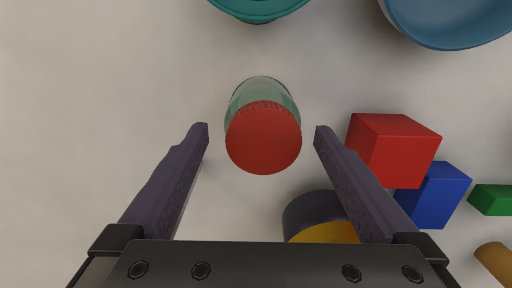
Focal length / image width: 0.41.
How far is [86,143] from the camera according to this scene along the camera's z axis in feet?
0.86

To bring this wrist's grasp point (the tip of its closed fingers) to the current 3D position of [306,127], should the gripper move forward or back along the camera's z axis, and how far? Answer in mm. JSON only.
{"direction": "forward", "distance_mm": 87}

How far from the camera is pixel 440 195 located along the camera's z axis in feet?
0.82

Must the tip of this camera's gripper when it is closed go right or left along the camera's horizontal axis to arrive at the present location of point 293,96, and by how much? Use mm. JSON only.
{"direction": "right", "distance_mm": 36}

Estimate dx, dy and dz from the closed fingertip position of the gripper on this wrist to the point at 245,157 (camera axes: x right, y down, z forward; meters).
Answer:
(-0.012, 0.018, 0.000)

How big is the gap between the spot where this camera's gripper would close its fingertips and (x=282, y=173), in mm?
129

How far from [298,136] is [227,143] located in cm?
5.3

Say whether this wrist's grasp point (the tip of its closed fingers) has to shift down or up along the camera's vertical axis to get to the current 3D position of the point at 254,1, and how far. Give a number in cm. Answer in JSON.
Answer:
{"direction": "up", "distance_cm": 5.7}

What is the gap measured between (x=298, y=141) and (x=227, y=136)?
53mm

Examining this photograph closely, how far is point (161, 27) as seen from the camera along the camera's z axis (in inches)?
8.12

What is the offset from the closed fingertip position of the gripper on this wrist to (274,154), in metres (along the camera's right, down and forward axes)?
(0.010, 0.016, -0.001)

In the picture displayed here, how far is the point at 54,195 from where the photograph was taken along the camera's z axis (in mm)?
301

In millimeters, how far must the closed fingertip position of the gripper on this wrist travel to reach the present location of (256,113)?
21

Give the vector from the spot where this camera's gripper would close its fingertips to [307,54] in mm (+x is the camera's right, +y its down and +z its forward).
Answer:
(47, -81, 50)

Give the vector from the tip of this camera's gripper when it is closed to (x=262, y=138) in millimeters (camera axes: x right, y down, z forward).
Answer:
(0, 4, -7)

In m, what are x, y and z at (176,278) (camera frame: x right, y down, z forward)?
(-0.019, 0.032, 0.051)

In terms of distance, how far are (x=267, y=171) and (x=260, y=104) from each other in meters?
0.05

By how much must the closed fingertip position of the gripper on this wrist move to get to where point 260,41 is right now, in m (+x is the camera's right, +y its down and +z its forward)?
(0.000, -0.092, 0.044)

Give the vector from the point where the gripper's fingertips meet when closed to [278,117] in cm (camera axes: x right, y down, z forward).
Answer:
(1.1, -1.1, -1.5)

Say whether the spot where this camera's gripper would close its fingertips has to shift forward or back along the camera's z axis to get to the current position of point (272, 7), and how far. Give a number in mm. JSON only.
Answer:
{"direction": "back", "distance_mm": 68}
